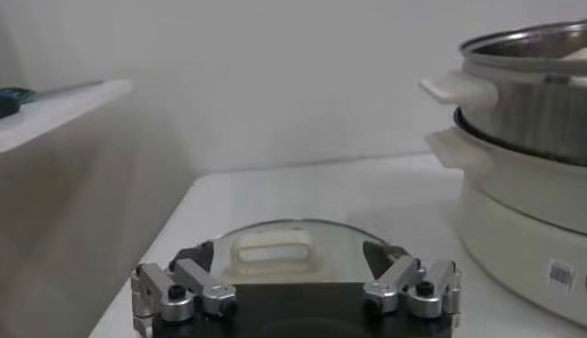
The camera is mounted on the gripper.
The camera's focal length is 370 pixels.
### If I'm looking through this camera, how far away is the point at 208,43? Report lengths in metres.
Around 0.642 m.

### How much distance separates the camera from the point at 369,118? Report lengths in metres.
Around 0.682 m.

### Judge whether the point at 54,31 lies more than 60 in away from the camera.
No.

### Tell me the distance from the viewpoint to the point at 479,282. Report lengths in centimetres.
Around 38.3 cm.

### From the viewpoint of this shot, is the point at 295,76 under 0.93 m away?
Yes.

